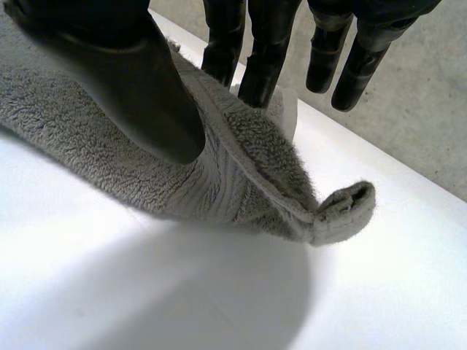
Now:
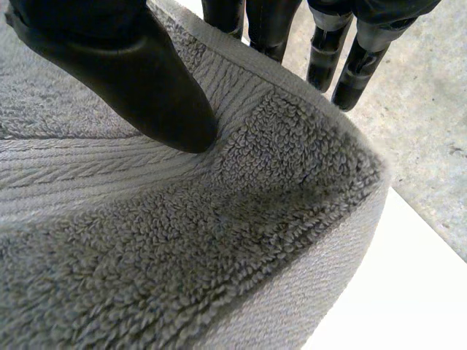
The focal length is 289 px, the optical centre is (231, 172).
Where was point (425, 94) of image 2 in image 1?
[441, 92]
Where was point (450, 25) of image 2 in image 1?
[450, 29]
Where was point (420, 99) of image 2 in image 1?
[437, 97]
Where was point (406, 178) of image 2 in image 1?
[441, 169]
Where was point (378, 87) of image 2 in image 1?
[394, 94]
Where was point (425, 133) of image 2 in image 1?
[450, 125]
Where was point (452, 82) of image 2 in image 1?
[464, 77]
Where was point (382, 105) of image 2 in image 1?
[403, 108]
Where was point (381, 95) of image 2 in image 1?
[399, 100]
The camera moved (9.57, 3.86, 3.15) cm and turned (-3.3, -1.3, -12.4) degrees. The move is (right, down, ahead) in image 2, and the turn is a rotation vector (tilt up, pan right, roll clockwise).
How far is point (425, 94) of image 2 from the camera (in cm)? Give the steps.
In image 1: (441, 92)
Lens distortion: small
Corrected for the turn = (441, 92) rotated by (3.3, 1.3, 12.4) degrees = (469, 122)
Disparity in x = 469 - 425 = 44 px
Pixels from centre = 469 - 231 = 238 px
Depth = (focal length · move right - pixels from centre · move ahead) / disparity = (289 · 9.57 - 238 · 3.15) / 44 = (2765.73 - 749.7) / 44 = 2016.03 / 44 = 45.8 cm
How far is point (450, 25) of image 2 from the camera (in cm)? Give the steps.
In image 1: (450, 29)
Lens distortion: small
Corrected for the turn = (450, 29) rotated by (3.3, 1.3, 12.4) degrees = (495, 59)
Disparity in x = 495 - 450 = 45 px
Pixels from centre = 495 - 231 = 264 px
Depth = (focal length · move right - pixels from centre · move ahead) / disparity = (289 · 9.57 - 264 · 3.15) / 45 = (2765.73 - 831.6) / 45 = 1934.13 / 45 = 43.0 cm
